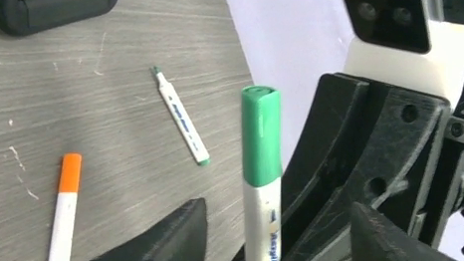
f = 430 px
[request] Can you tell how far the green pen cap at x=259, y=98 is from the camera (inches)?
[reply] 5.0 inches
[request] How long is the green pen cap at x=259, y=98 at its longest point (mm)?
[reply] 31 millimeters
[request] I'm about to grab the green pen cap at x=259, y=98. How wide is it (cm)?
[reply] 1.2 centimeters
